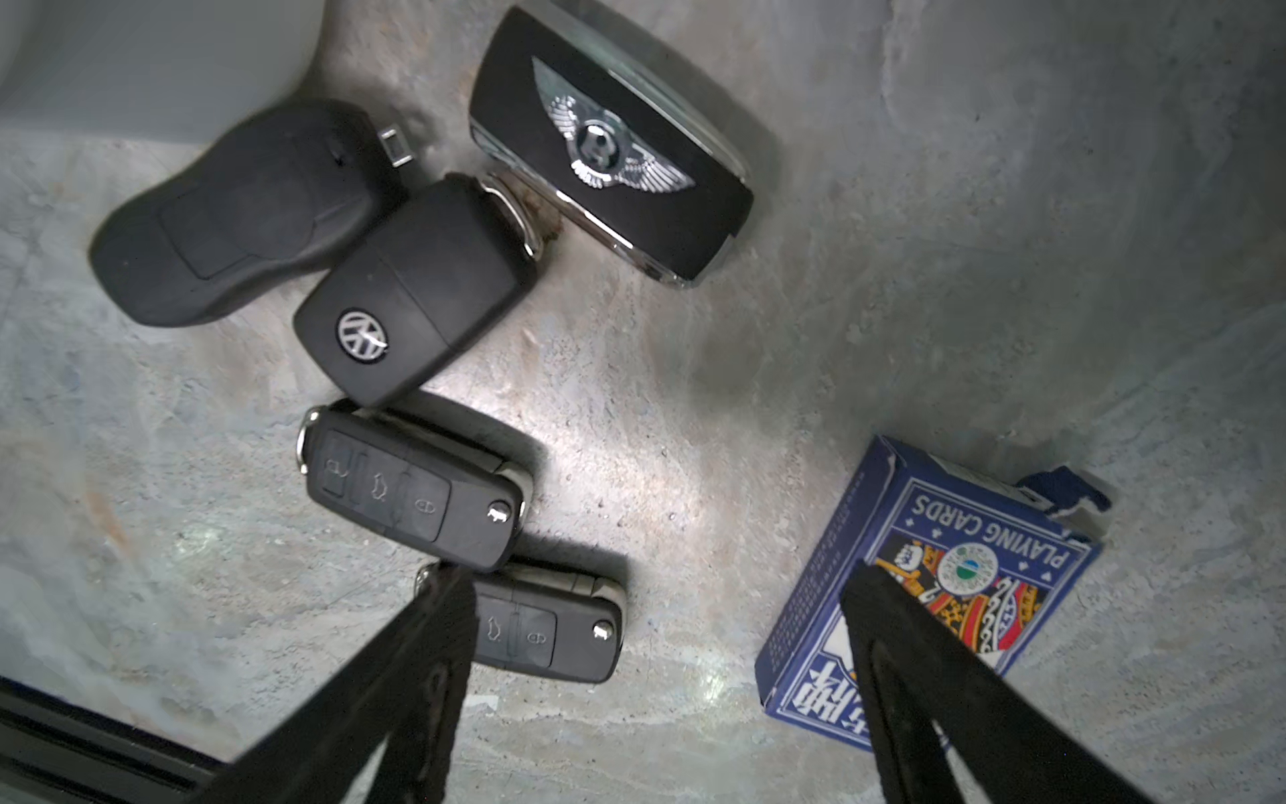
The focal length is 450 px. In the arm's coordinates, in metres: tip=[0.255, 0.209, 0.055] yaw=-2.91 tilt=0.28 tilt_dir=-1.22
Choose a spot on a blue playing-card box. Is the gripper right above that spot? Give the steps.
Blue playing-card box: pixel (974, 557)
Where the gripper would land: (657, 533)
Error right in the image ≈ 0.089 m
Error up in the image ≈ 0.004 m
Image right, in the arm's axes = (cos(yaw), sin(yaw)) = (cos(-2.91), sin(-2.91)) = (-0.973, -0.230)
Image up, in the arm's axes = (-sin(yaw), cos(yaw)) = (0.230, -0.973)
Move = error right × image right + error up × image up = 0.089 × (-0.973, -0.230) + 0.004 × (0.230, -0.973) = (-0.086, -0.024) m
Goal = tip + move = (0.255, 0.209) + (-0.086, -0.024) = (0.169, 0.185) m
Length of the move = √((-0.086)² + (-0.024)²) = 0.089 m
Lined up (within 0.02 m)? 0.089 ≥ 0.02, so no
